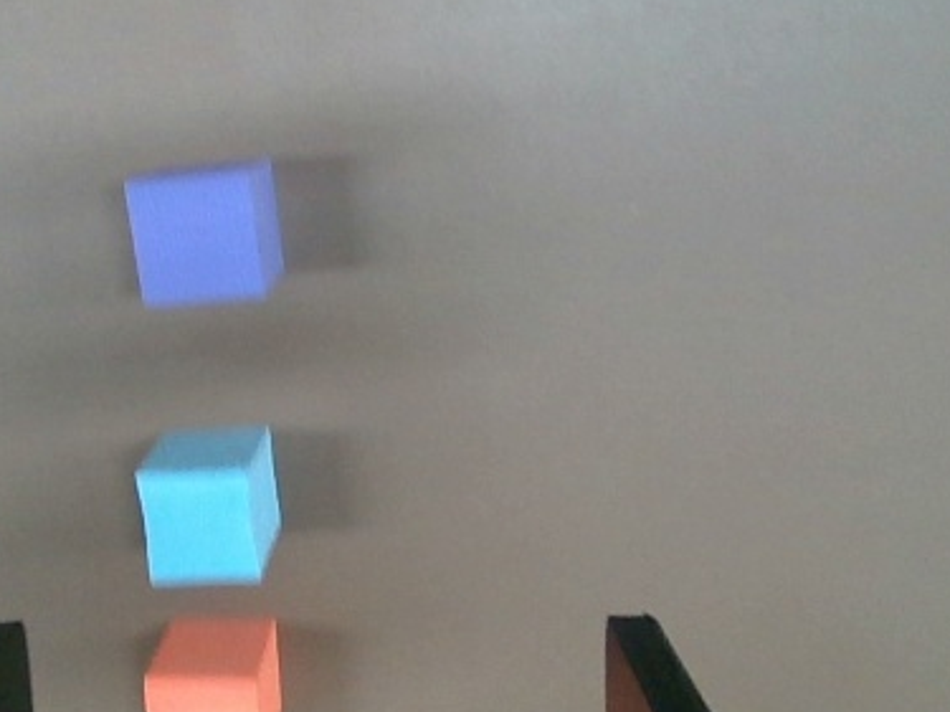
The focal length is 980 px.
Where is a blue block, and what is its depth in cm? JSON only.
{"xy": [206, 510], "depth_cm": 49.8}
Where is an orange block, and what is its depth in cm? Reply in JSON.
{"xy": [211, 700], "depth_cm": 52.3}
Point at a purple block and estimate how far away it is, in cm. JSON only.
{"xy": [206, 231], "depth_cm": 45.9}
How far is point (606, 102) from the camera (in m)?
0.492
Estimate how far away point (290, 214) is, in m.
0.518
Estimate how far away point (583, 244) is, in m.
0.510
